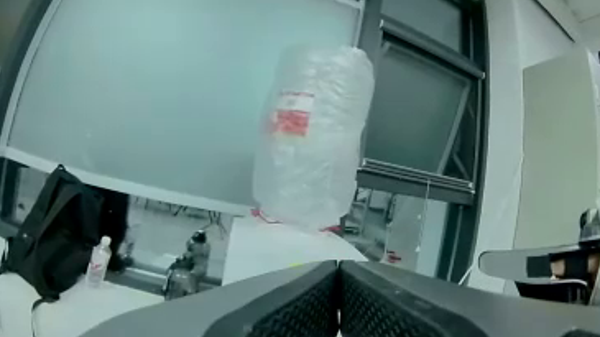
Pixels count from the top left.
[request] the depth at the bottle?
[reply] 57 cm
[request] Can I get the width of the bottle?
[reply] 26 cm
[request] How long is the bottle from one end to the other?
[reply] 45 cm
